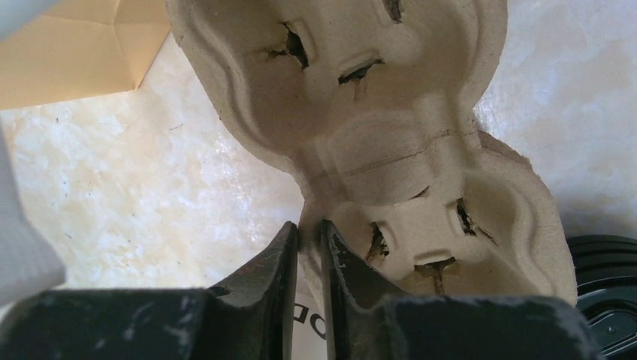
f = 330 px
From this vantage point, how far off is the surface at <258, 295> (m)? 0.069
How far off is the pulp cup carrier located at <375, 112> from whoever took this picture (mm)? 133
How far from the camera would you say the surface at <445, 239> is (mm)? 158
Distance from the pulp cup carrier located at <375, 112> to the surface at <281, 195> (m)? 0.113
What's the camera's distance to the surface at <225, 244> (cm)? 25.5
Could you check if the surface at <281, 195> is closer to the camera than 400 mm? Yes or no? yes
